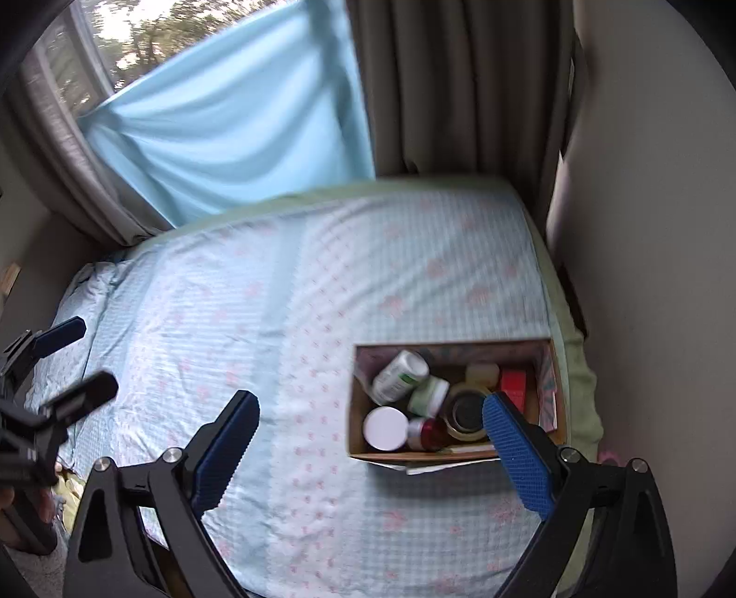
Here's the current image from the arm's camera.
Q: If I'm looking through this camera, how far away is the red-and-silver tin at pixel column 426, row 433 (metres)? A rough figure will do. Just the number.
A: 0.36
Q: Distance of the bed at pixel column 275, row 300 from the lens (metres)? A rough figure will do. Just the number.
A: 0.63
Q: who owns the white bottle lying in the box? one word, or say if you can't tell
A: Unknown
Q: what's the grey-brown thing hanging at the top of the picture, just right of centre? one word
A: curtain
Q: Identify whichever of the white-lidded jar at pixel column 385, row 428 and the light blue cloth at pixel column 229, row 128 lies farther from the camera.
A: light blue cloth
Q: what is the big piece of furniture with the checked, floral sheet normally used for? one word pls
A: sleeping
